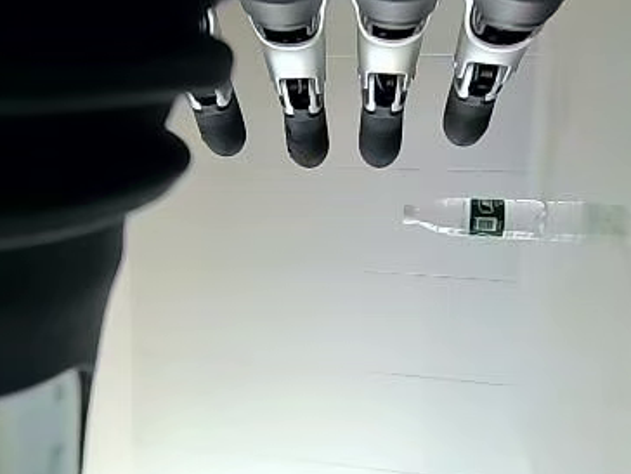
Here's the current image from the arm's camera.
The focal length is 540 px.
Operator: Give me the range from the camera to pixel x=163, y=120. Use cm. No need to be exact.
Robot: 7 centimeters
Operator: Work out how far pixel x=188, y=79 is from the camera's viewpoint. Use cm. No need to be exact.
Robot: 7 centimeters
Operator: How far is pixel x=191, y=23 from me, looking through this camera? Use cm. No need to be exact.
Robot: 7 centimeters
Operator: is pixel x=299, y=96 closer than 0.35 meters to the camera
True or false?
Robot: True
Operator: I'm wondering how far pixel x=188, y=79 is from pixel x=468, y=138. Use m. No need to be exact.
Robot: 0.14 meters
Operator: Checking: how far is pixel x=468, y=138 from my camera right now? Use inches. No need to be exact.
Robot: 7 inches
